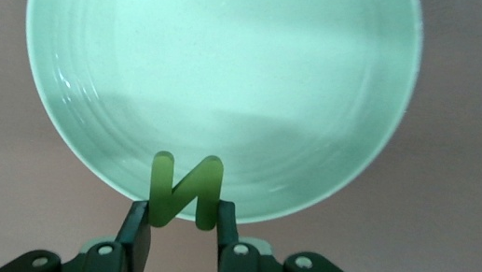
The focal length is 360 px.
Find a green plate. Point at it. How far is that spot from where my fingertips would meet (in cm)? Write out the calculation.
Where the fingertips would meet: pixel (181, 235), depth ~ 16.4 cm
Green plate: pixel (44, 57), depth ~ 20.1 cm
Forward = object depth - fingertip depth = 20.1 - 16.4 = 3.7 cm
Right of the fingertips ~ -7.9 cm
Down from the fingertips ~ -8.5 cm
Distance = sqrt(forward**2 + right**2 + down**2) = sqrt(3.7**2 + (-7.9)**2 + (-8.5)**2) = 12.2 cm
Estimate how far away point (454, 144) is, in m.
0.214
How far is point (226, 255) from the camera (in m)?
0.115
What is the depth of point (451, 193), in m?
0.226
